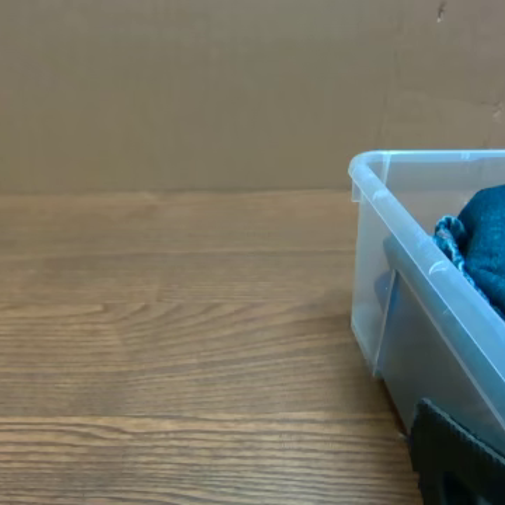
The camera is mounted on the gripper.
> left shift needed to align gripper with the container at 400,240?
No
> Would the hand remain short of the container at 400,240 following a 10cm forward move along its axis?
Yes
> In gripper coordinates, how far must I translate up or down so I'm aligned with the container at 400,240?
Down by 2.7cm
